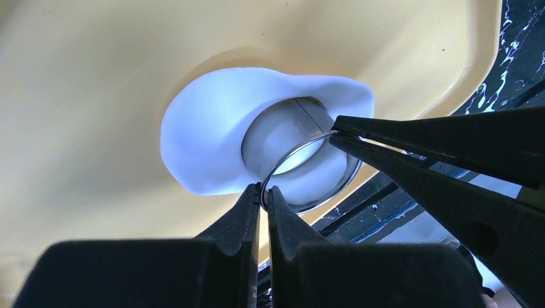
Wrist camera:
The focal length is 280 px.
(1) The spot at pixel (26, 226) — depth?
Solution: 13.2 cm.
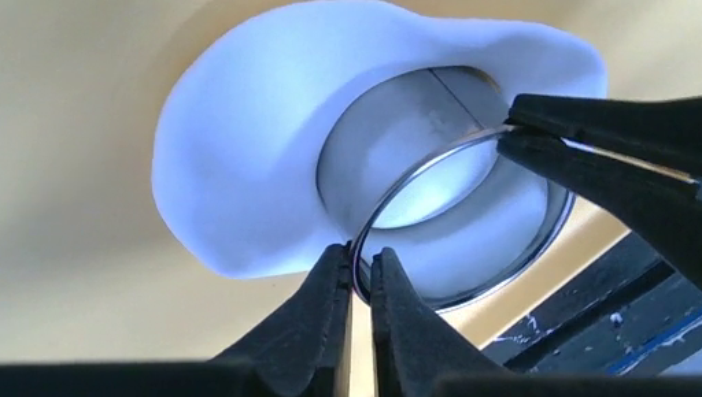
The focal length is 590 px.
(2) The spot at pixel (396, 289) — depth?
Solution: 10.9 cm.
